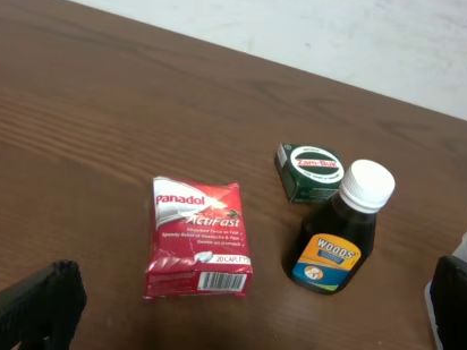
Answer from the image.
1. Answer right or left: where is the small green box at (310, 168) relative to the red Panadol pack at (198, 265) in the photo?
right
2. So to get the small green box at (310, 168) to the red Panadol pack at (198, 265), are we moving it closer to the camera or farther from the camera?
closer
3. quick one: in the image, would the red Panadol pack at (198, 265) go down or up to get to the small green box at (310, 168)?
up
